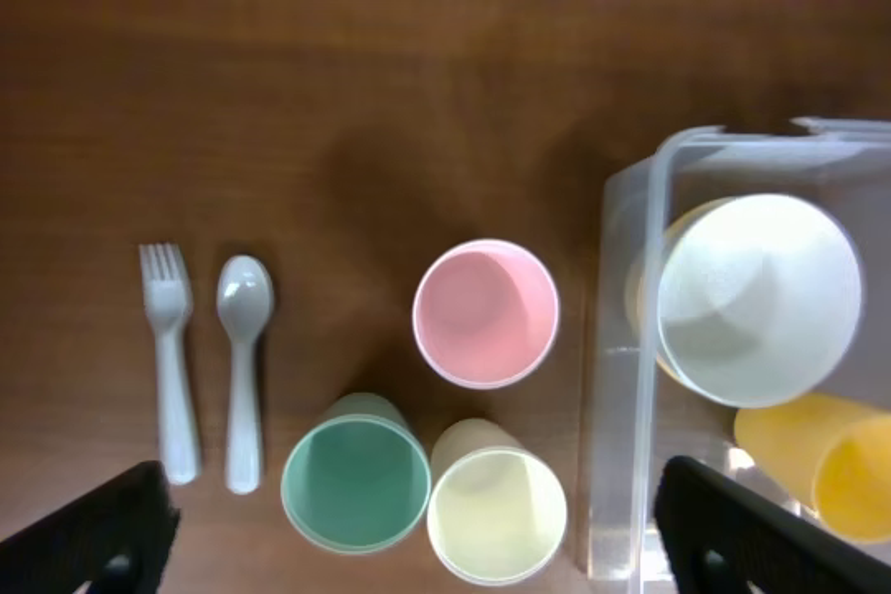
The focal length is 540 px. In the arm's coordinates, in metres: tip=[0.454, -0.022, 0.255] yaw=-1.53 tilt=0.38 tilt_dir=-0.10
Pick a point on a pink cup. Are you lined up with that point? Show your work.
Pink cup: at (487, 296)
Going straight down, the gripper lands at: (396, 318)
Offset right in the image ≈ 0.054 m
Offset up in the image ≈ 0.018 m
Image right, in the arm's axes = (cos(yaw), sin(yaw)) = (cos(-1.53), sin(-1.53)) = (0.041, -0.999)
Image up, in the arm's axes = (-sin(yaw), cos(yaw)) = (0.999, 0.041)
Move = offset right × image right + offset up × image up = 0.054 × (0.041, -0.999) + 0.018 × (0.999, 0.041) = (0.020, -0.053) m
New position = tip + move = (0.454, -0.022) + (0.020, -0.053) = (0.474, -0.075) m
Distance to move = √(0.020² + (-0.053)²) = 0.057 m
Lined up (within 0.02 m)? 0.057 ≥ 0.02, so no
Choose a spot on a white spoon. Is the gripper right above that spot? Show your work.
White spoon: at (245, 286)
Going straight down, the gripper lands at: (396, 318)
Offset right in the image ≈ -0.098 m
Offset up in the image ≈ 0.021 m
Image right, in the arm's axes = (cos(yaw), sin(yaw)) = (cos(-1.53), sin(-1.53)) = (0.041, -0.999)
Image up, in the arm's axes = (-sin(yaw), cos(yaw)) = (0.999, 0.041)
Move = offset right × image right + offset up × image up = -0.098 × (0.041, -0.999) + 0.021 × (0.999, 0.041) = (0.017, 0.099) m
New position = tip + move = (0.454, -0.022) + (0.017, 0.099) = (0.471, 0.077) m
Distance to move = √(0.017² + 0.099²) = 0.100 m
Lined up (within 0.02 m)? 0.100 ≥ 0.02, so no
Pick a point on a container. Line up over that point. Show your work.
Container: at (865, 167)
Going straight down, the gripper lands at: (396, 318)
Offset right in the image ≈ 0.279 m
Offset up in the image ≈ 0.098 m
Image right, in the arm's axes = (cos(yaw), sin(yaw)) = (cos(-1.53), sin(-1.53)) = (0.041, -0.999)
Image up, in the arm's axes = (-sin(yaw), cos(yaw)) = (0.999, 0.041)
Move = offset right × image right + offset up × image up = 0.279 × (0.041, -0.999) + 0.098 × (0.999, 0.041) = (0.109, -0.275) m
New position = tip + move = (0.454, -0.022) + (0.109, -0.275) = (0.563, -0.297) m
Distance to move = √(0.109² + (-0.275)²) = 0.296 m
Lined up already (within 0.02 m)? 0.296 ≥ 0.02, so no
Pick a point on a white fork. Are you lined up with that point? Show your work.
White fork: at (167, 291)
Going straight down, the gripper lands at: (396, 318)
Offset right in the image ≈ -0.148 m
Offset up in the image ≈ 0.017 m
Image right, in the arm's axes = (cos(yaw), sin(yaw)) = (cos(-1.53), sin(-1.53)) = (0.041, -0.999)
Image up, in the arm's axes = (-sin(yaw), cos(yaw)) = (0.999, 0.041)
Move = offset right × image right + offset up × image up = -0.148 × (0.041, -0.999) + 0.017 × (0.999, 0.041) = (0.011, 0.149) m
New position = tip + move = (0.454, -0.022) + (0.011, 0.149) = (0.465, 0.127) m
Distance to move = √(0.011² + 0.149²) = 0.149 m
Lined up (within 0.02 m)? 0.149 ≥ 0.02, so no
